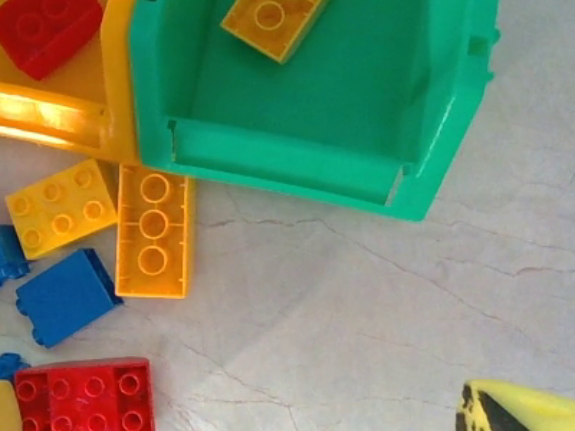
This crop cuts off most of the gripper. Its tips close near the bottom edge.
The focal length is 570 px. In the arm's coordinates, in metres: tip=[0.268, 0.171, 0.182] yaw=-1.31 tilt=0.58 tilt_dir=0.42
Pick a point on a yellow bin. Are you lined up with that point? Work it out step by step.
Yellow bin: at (5, 109)
Spot straight below the gripper: (272, 316)
Error right in the picture ≈ -0.112 m
Error up in the picture ≈ 0.091 m
Picture right, in the arm's axes = (cos(yaw), sin(yaw)) = (cos(-1.31), sin(-1.31)) = (0.258, -0.966)
Picture up, in the arm's axes = (-sin(yaw), cos(yaw)) = (0.966, 0.258)
Move = error right * picture right + error up * picture up = -0.112 * (0.258, -0.966) + 0.091 * (0.966, 0.258) = (0.059, 0.132) m
New position = tip + move = (0.268, 0.171) + (0.059, 0.132) = (0.327, 0.303) m
Length of the move = sqrt(0.059^2 + 0.132^2) = 0.145 m
Lined up (within 0.02 m)? 0.145 >= 0.02, so no
